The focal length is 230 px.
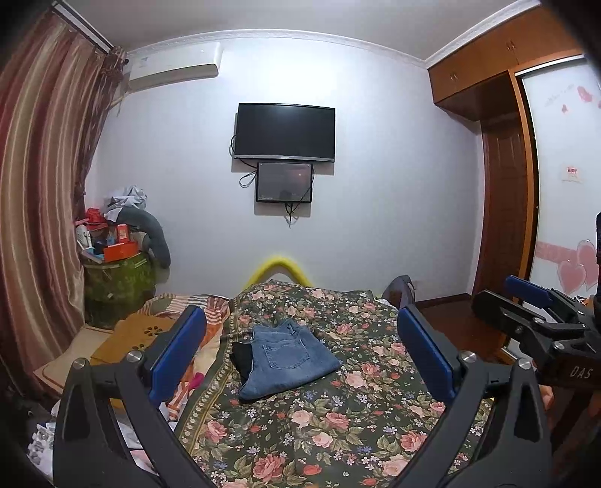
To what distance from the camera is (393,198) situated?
1806 millimetres

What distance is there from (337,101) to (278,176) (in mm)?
804

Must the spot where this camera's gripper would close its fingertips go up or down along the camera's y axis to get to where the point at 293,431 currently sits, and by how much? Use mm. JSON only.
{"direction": "down", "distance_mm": 298}

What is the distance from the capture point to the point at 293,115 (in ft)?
4.933

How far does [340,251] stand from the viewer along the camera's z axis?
181.8cm

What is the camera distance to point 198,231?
5.288ft

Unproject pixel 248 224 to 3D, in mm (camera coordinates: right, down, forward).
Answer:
(-394, -136, 1667)

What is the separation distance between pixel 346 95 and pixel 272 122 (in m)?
0.677

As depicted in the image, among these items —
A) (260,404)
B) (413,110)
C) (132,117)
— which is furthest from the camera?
(413,110)

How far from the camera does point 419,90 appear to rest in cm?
167.4

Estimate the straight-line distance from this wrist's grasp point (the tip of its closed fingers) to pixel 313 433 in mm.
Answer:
339

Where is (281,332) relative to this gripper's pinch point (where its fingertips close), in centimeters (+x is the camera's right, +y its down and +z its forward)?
(-6.5, 25.4, 57.8)

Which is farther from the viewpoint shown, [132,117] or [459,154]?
[459,154]

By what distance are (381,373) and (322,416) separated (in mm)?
249

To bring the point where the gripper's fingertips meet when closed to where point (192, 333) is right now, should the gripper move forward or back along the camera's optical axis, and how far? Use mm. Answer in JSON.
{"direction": "back", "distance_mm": 32}

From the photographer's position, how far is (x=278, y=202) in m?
1.618

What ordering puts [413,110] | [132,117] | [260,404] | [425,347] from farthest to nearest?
1. [413,110]
2. [132,117]
3. [260,404]
4. [425,347]

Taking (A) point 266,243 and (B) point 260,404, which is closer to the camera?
(B) point 260,404

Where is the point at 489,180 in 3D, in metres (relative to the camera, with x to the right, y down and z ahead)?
(2.014, -0.667, 1.809)

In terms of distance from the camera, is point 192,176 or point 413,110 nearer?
point 192,176

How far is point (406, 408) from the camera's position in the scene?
0.366m

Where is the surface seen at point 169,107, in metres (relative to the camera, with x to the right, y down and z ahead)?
(-1.060, -1.086, 1.397)

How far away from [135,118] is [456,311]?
350.9cm

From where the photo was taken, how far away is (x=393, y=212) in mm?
1829

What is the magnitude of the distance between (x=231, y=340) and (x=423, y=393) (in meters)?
0.617

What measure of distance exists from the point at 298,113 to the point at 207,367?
1.631m

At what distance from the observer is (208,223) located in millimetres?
1617
